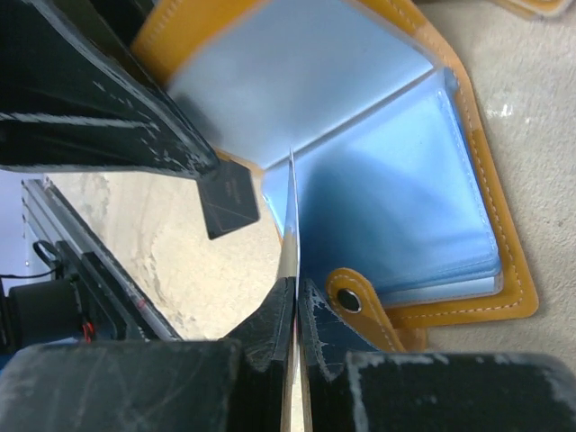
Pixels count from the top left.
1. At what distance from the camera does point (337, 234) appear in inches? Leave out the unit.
5.9
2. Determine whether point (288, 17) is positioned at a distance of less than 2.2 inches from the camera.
no
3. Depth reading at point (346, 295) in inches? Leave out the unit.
5.2
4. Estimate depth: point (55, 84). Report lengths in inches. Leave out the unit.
4.9
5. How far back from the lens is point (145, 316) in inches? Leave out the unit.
13.1
